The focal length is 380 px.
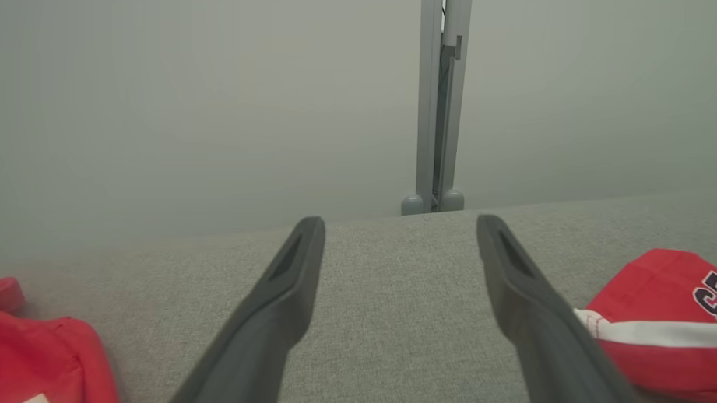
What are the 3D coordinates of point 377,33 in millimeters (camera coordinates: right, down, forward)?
(28, -238, 536)

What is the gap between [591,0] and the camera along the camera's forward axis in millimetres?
525

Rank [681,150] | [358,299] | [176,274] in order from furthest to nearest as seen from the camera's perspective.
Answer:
[681,150]
[176,274]
[358,299]

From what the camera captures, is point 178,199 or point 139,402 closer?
point 139,402

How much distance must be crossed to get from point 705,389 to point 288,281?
0.671 feet

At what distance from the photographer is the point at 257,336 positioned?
72 millimetres

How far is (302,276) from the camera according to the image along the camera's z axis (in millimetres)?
85

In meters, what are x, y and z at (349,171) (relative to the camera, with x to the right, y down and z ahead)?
(-0.014, -0.049, 0.635)

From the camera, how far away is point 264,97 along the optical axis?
57.1 cm

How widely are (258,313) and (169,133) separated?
585 mm

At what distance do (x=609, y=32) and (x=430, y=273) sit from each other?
53.5 cm

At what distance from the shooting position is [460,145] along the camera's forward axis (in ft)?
2.087

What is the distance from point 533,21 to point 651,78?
0.242m

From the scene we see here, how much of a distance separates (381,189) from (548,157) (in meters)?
0.306

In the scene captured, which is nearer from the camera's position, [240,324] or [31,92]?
[240,324]

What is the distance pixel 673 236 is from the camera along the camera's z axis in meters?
0.310

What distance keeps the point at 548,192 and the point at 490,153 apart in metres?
0.149

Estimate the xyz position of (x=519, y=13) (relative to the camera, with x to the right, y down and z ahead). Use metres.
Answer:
(0.238, -0.280, 0.536)

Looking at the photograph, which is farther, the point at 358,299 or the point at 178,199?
the point at 178,199

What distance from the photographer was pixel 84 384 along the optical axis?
0.641 ft

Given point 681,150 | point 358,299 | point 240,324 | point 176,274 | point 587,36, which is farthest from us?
point 681,150

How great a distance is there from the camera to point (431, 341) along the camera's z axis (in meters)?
0.226

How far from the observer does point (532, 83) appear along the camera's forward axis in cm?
58.4
